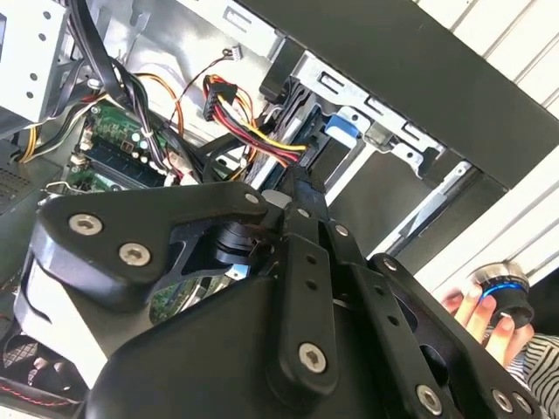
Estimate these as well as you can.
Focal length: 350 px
Looking at this photo, is pixel (308,70) farther from the camera than pixel (229,114)? (yes/no)
No
Tell me whether pixel (545,63) is closer to the camera than pixel (218,313). (yes/no)
No
i need the depth for pixel (480,120)
Use cm.
15cm
Pixel (245,57) is how far from the camera? Use cm.
31cm
Compute the depth of pixel (364,152) in camera coordinates. Use cm.
18cm
distance from pixel (480,120) to pixel (545,63)? Use cm.
22cm
